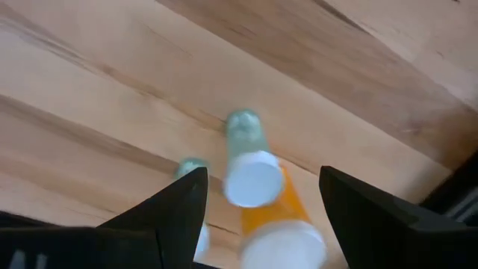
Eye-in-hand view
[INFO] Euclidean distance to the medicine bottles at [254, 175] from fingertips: 13 mm.
